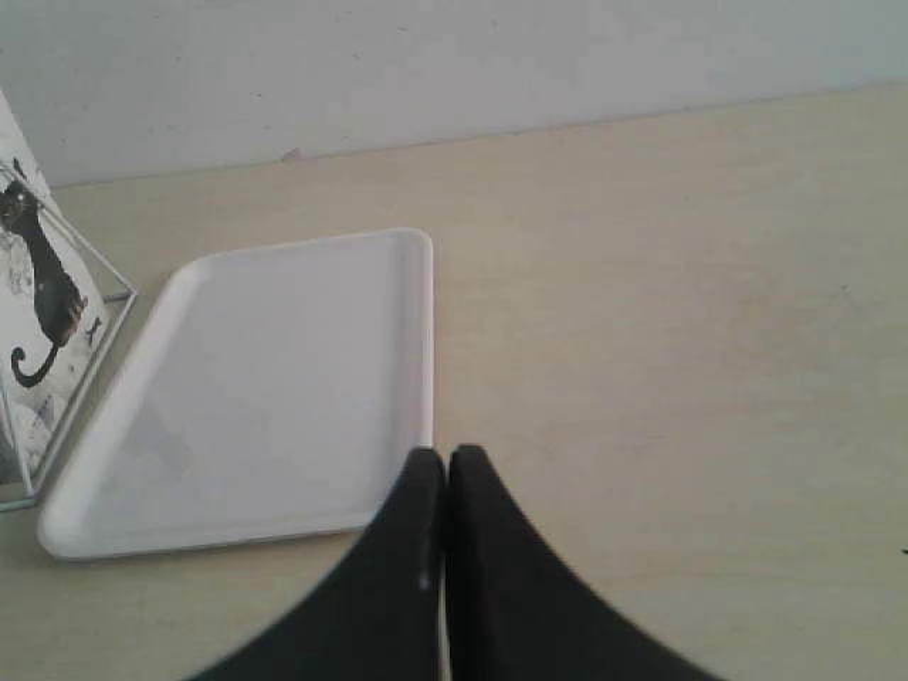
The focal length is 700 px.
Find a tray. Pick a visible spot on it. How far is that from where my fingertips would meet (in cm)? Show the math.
Where the fingertips would meet: at (448, 497), depth ≈ 12.0 cm
Tray: at (266, 407), depth ≈ 39.6 cm
Forward = object depth − fingertip depth = 39.6 − 12.0 = 27.6 cm
Right of the fingertips ≈ -10.4 cm
Down from the fingertips ≈ 2.2 cm
Distance = √(forward² + right² + down²) = √(27.6² + (-10.4)² + 2.2²) = 29.6 cm
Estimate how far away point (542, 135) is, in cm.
64.9
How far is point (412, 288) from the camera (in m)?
0.465
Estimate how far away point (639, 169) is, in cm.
56.6
